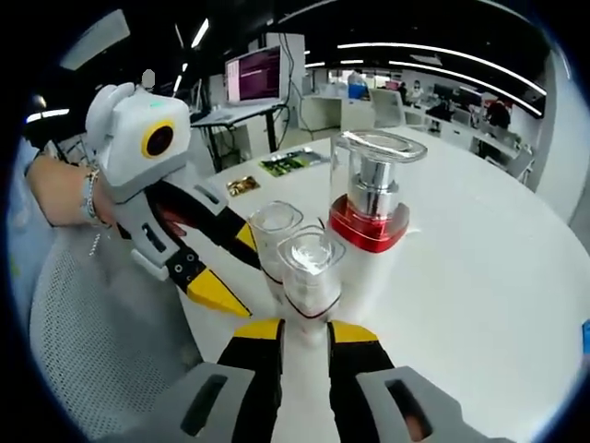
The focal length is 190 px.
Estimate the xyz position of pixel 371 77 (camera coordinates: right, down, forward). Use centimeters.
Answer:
(172.2, -416.1, 387.2)

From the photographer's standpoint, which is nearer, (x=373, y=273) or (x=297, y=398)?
(x=373, y=273)

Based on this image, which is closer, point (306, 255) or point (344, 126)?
point (306, 255)

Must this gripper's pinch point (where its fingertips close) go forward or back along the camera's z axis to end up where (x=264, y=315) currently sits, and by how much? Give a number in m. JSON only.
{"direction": "forward", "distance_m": 0.058}

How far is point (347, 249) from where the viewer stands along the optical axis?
0.10m

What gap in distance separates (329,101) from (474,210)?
142.11 inches

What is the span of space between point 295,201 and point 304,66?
4.41 m

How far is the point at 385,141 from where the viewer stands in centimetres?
7.4

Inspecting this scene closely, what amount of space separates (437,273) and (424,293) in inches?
1.57

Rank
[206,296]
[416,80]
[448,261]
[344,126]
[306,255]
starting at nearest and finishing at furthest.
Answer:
[306,255] < [206,296] < [448,261] < [344,126] < [416,80]

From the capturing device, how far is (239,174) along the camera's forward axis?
443 millimetres

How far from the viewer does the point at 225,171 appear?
473 mm

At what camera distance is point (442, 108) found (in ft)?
5.34

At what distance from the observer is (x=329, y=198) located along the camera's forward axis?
13.35 inches

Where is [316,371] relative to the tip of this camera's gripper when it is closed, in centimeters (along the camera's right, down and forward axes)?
(-0.3, 6.9, 1.4)

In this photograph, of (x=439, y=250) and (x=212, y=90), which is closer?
(x=439, y=250)

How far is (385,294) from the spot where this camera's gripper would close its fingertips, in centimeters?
10.4

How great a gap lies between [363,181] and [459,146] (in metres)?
2.38

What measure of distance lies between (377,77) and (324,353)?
6.00 m

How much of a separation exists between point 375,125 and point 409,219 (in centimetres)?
202.2

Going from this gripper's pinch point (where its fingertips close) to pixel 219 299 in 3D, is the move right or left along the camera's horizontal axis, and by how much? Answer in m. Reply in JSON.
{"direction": "left", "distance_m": 0.070}

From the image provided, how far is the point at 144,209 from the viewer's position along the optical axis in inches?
4.19

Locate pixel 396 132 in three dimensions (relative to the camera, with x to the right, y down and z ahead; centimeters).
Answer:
(42.2, -46.7, 76.7)

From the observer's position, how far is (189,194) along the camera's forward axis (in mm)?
138

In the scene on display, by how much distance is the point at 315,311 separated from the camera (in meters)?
0.10

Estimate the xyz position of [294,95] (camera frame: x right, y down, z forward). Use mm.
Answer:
(-261, -2741, 3241)

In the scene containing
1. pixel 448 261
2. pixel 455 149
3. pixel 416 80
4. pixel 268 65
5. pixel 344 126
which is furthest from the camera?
pixel 416 80
